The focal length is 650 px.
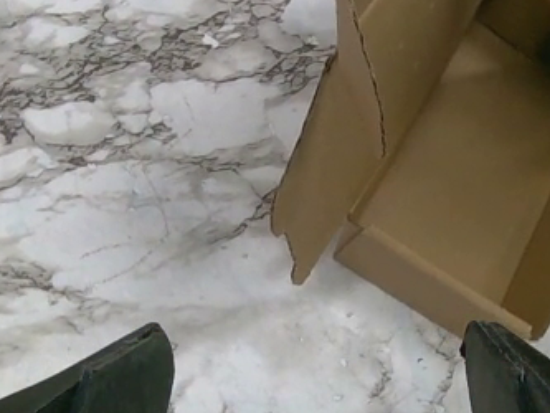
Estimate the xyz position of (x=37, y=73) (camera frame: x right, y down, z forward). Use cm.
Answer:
(-11.3, -6.3, 32.9)

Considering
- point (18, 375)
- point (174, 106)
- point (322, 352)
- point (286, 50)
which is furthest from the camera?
point (286, 50)

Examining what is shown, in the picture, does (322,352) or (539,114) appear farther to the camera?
(539,114)

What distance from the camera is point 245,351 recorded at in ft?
0.992

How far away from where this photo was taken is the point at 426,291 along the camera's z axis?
0.298 metres

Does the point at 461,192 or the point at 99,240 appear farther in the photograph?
the point at 461,192

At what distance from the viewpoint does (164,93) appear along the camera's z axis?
0.337 meters

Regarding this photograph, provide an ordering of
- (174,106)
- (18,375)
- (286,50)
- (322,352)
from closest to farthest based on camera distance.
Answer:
(18,375) → (322,352) → (174,106) → (286,50)

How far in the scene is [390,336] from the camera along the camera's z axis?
0.316 meters

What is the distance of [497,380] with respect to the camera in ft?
0.378

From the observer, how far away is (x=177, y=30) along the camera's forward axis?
0.350 meters

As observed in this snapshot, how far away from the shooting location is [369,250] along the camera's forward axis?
294mm

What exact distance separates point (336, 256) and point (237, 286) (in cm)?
5.1

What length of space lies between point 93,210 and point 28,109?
5.8 centimetres

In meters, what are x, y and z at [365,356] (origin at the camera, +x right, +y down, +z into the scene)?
(0.045, 0.073, 0.311)

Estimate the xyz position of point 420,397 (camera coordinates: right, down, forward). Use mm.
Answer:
(72, 94, 308)

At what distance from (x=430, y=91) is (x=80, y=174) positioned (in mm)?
187

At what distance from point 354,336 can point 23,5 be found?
0.229 m

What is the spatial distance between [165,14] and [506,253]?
0.722 feet

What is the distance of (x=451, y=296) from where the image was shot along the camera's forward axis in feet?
0.945

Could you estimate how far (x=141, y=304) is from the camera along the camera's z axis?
302mm

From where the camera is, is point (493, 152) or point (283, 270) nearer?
point (283, 270)

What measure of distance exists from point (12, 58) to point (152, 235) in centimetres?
10.9
